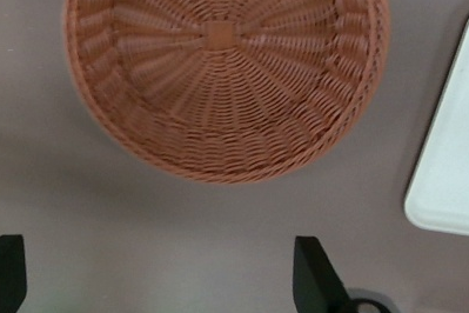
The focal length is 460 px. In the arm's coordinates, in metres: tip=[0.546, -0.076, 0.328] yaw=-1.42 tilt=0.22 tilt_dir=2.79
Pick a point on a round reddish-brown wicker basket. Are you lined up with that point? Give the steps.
Round reddish-brown wicker basket: at (225, 24)
Going straight down, the gripper lands at: (216, 38)
Error right in the image ≈ 0.008 m
Error up in the image ≈ 0.014 m
Image right, in the arm's axes = (cos(yaw), sin(yaw)) = (cos(-1.42), sin(-1.42)) = (0.150, -0.989)
Image up, in the arm's axes = (-sin(yaw), cos(yaw)) = (0.989, 0.150)
Move = error right × image right + error up × image up = 0.008 × (0.150, -0.989) + 0.014 × (0.989, 0.150) = (0.015, -0.006) m
Target = tip + move = (0.546, -0.076) + (0.015, -0.006) = (0.561, -0.082) m
Distance to move = √(0.015² + (-0.006)²) = 0.016 m
Lined up (within 0.02 m)? 0.016 < 0.02, so yes
